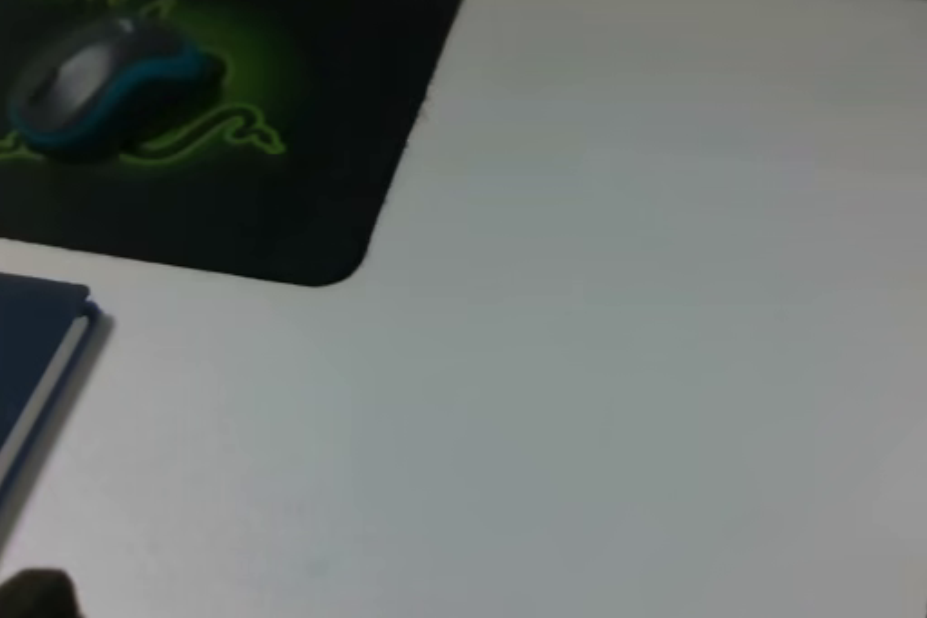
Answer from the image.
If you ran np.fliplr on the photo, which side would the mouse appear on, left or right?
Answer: right
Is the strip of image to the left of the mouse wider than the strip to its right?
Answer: no
